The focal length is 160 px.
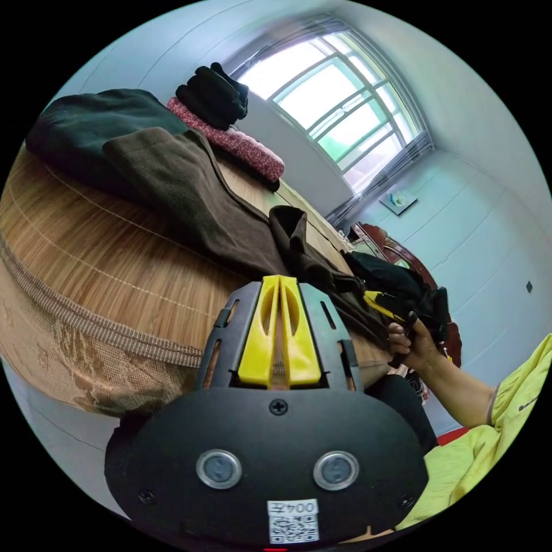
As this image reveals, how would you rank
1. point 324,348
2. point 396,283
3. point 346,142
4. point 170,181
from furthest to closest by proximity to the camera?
point 346,142 → point 396,283 → point 170,181 → point 324,348

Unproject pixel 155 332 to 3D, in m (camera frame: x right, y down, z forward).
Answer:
(-0.080, 0.034, 0.086)

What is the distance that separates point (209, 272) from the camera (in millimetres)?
156

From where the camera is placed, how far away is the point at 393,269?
92.4 centimetres

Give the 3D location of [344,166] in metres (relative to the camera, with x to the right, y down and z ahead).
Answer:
(1.013, -1.720, 1.961)

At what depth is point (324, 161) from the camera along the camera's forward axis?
1.829 m

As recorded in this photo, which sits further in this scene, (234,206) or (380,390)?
(380,390)

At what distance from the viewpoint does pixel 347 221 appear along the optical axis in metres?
2.466

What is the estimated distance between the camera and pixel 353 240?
2.151 metres

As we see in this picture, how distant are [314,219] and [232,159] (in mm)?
709

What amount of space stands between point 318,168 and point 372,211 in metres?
1.110

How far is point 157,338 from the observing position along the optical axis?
8.4 centimetres

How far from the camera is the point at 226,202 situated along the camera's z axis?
276 millimetres

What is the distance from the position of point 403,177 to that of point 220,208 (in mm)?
3120

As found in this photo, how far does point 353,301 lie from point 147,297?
0.498m

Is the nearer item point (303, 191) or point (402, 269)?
point (402, 269)

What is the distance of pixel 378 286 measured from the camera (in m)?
0.896

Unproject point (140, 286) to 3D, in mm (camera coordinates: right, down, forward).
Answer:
(-100, 4, 94)

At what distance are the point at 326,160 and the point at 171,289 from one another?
250.4 cm

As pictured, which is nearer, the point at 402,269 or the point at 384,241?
the point at 402,269

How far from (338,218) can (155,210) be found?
2714 mm

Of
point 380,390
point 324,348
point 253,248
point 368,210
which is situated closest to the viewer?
point 324,348

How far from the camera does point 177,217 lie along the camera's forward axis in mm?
129
